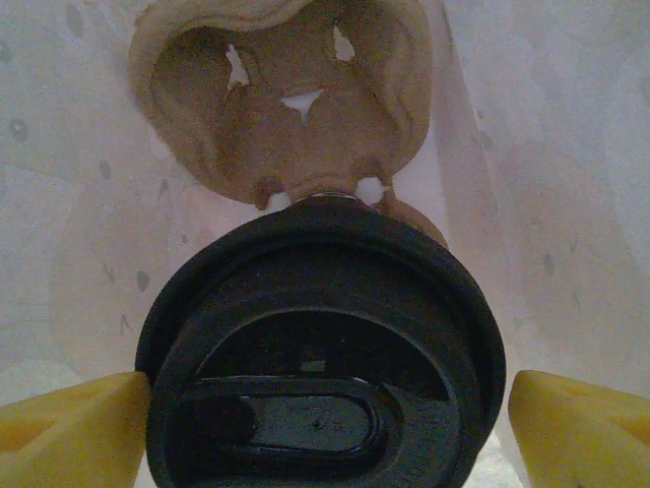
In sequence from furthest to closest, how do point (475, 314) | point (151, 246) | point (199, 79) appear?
point (151, 246) → point (199, 79) → point (475, 314)

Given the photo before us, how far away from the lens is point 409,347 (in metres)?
0.08

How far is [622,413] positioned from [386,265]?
5.1 centimetres

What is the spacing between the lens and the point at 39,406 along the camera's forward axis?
0.07 m

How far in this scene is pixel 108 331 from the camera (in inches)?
9.41

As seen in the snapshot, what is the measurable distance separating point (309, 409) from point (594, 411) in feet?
0.18

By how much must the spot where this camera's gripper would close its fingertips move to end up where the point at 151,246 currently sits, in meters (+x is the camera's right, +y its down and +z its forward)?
(-0.101, -0.032, 0.131)

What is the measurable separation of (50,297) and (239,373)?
21.2cm

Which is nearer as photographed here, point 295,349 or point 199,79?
point 295,349

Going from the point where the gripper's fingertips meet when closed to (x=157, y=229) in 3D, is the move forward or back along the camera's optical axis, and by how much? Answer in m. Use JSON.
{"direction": "forward", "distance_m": 0.129}

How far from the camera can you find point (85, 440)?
0.07 m

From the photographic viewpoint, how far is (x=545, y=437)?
7.9 cm

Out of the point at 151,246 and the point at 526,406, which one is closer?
the point at 526,406

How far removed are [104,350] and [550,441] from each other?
0.811 ft

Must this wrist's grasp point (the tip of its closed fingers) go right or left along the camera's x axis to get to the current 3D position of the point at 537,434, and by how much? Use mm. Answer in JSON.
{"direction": "right", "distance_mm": 43}

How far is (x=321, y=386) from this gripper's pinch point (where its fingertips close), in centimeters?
1.2

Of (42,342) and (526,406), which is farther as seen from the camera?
(42,342)

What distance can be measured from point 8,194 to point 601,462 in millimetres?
286

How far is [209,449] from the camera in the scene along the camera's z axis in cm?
8.9

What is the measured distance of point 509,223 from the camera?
0.657 feet

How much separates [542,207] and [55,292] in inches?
10.94

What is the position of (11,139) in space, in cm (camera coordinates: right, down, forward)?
(-17.6, -5.6, 21.8)

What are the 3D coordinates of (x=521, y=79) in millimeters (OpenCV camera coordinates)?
(90, -75, 184)

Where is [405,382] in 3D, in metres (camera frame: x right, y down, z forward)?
(0.016, 0.030, 0.083)

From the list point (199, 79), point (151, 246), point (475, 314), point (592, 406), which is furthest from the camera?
point (151, 246)

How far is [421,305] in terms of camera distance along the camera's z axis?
8.4cm

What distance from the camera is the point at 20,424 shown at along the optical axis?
0.07 m
